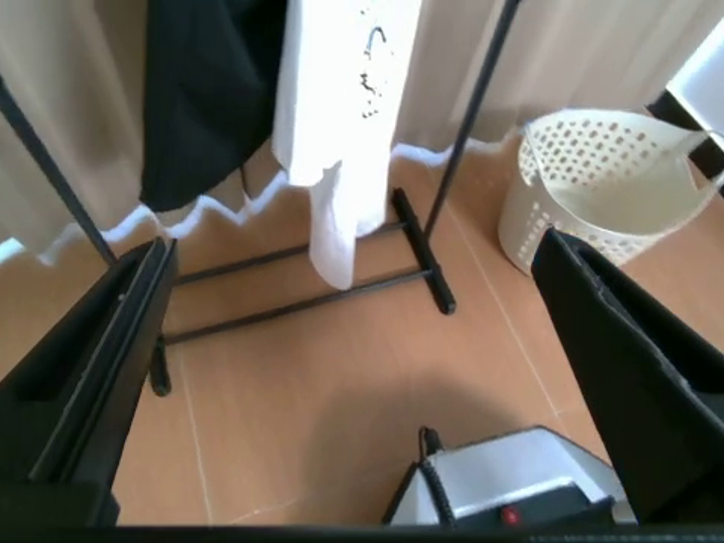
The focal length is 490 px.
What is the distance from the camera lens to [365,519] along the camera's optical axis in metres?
1.032

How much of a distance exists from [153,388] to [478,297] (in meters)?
0.849

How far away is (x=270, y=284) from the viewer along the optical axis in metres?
1.269

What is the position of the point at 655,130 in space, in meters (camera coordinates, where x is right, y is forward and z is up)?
(0.703, 1.234, 0.341)

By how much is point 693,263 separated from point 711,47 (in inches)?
25.28

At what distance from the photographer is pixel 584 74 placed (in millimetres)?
1465

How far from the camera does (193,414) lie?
1.099m

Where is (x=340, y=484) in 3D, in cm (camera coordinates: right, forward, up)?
(-5.0, 106.2, -46.7)

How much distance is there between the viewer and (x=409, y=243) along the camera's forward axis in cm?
137.1

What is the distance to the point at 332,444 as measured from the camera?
43.31 inches

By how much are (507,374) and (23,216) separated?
126.4 centimetres

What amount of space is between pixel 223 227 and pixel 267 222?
123mm

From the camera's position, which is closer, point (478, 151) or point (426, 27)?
point (426, 27)

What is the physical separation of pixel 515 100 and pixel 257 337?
3.293 feet

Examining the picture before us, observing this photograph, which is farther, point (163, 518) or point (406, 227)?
point (406, 227)

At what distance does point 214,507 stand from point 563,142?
121.6cm

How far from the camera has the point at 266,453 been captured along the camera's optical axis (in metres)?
1.075

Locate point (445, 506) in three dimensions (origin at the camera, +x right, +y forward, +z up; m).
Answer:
(0.139, 0.833, -0.396)

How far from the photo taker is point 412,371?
3.938 feet

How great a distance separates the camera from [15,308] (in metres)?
1.175

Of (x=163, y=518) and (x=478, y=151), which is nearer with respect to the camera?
(x=163, y=518)
